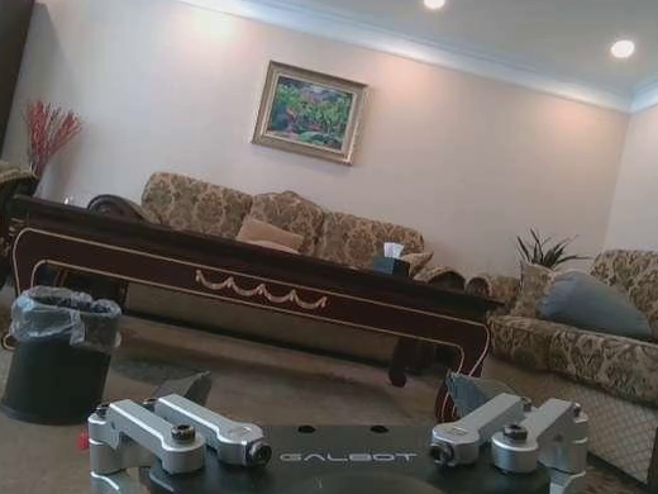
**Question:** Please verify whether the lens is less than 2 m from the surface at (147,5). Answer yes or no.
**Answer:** no

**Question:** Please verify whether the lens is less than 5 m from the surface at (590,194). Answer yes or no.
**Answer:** yes

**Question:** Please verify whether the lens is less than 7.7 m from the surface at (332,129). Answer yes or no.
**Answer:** yes

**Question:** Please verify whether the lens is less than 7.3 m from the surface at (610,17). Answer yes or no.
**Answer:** yes

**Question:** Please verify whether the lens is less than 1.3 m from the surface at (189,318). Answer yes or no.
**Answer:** no

